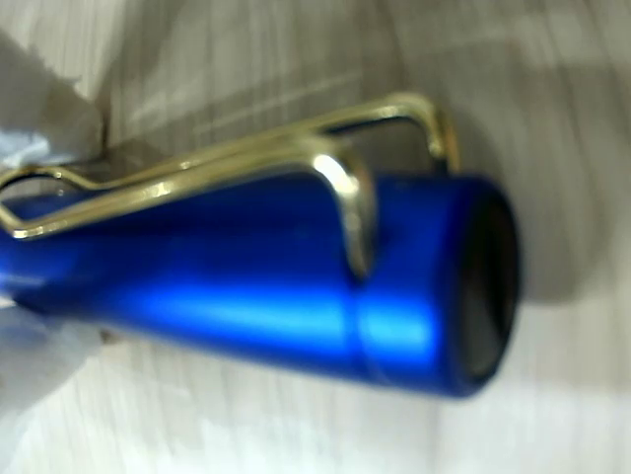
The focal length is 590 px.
Input: the depth at the point at <106, 371> in centimetres?
Output: 6.2 cm
Input: What's the distance to the point at <135, 418> from the camera position in centimetres?
Output: 5.9 cm
Input: Judging from the image, how far is the point at <135, 418> from the point at <135, 400> in centimetres?
Output: 0.2 cm
Input: what's the real distance the point at <106, 371> to the point at <81, 404>
Give it in centimetres.
Output: 1.0 cm
Input: I need to know: is the point at <28, 433> nearer the camera than the point at <135, 400> is? Answer yes or no.
Output: no
Input: Give me the depth of the point at <89, 30>. Give it in centimetres.
Output: 6.4 cm
Input: From where this photo was taken, how far away is the point at <61, 452> in centimetres?
Output: 7.1 cm
Input: More than 20 cm between the camera and the point at <81, 404>? Answer yes or no.
Output: no
